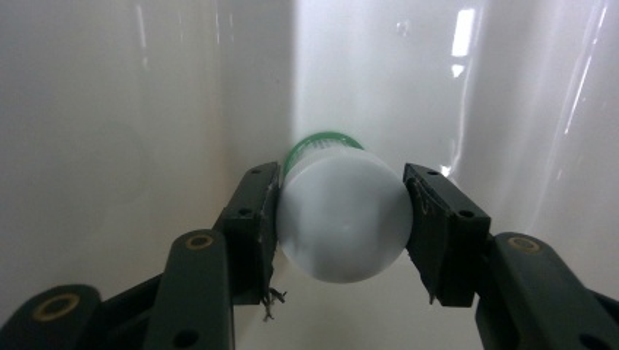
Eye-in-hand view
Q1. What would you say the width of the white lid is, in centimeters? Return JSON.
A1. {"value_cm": 3.8}

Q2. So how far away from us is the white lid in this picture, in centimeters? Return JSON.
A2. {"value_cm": 8.7}

